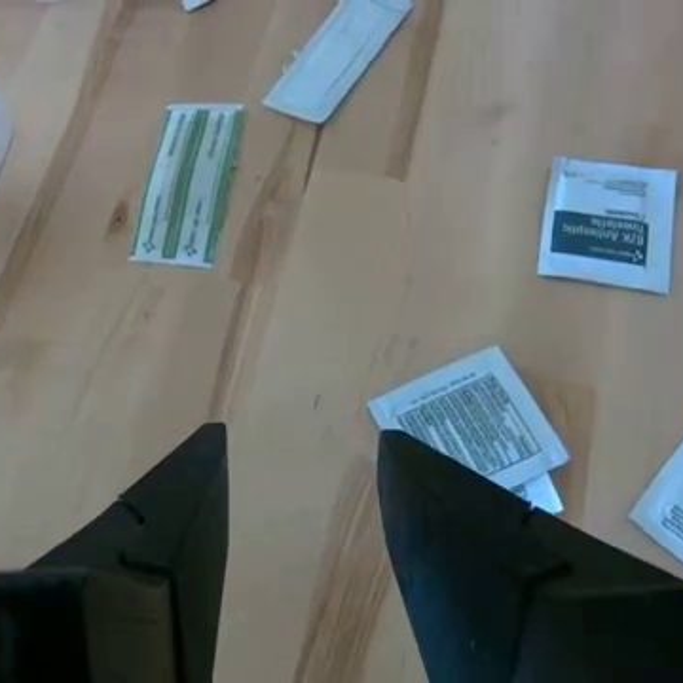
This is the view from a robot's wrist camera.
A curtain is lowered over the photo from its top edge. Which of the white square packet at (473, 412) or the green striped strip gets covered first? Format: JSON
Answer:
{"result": "the green striped strip"}
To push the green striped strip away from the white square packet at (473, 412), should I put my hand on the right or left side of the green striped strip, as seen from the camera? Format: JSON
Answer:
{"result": "right"}
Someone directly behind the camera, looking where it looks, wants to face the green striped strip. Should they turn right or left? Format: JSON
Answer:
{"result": "left"}
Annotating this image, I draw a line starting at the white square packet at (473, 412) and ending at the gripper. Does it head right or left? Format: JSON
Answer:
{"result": "left"}
